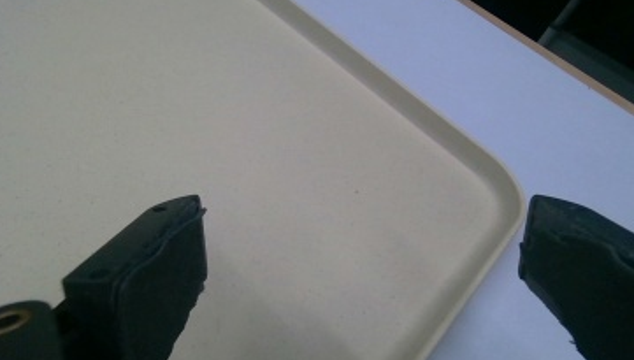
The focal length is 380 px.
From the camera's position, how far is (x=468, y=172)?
0.663 feet

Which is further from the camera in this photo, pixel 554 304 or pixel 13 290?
pixel 13 290

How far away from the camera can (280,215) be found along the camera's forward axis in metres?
0.154

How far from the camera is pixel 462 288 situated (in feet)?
0.466

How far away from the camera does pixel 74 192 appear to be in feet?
0.446

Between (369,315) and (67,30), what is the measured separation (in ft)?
0.638

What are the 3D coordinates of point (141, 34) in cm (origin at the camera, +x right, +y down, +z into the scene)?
(-9.3, -7.7, 20.6)

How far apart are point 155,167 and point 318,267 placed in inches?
2.96

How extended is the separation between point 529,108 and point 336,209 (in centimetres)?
20.7

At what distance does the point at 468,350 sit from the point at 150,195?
0.131 m

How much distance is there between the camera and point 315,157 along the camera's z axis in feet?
0.595

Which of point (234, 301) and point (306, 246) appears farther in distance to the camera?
point (306, 246)

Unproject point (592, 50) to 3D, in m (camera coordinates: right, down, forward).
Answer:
(1.022, -0.481, 1.376)

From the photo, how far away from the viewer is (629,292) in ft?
0.202

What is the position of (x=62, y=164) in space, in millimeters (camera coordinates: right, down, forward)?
(-93, -6, 142)

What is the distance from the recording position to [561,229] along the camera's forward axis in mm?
79

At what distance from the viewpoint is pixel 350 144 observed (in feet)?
0.635

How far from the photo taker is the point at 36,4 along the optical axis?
0.650 feet

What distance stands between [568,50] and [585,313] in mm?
1712

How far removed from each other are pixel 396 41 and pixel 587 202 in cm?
17.4

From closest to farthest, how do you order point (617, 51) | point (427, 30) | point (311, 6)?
1. point (311, 6)
2. point (427, 30)
3. point (617, 51)

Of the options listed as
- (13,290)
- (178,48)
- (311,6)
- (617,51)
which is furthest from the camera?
(617,51)

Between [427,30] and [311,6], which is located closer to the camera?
[311,6]
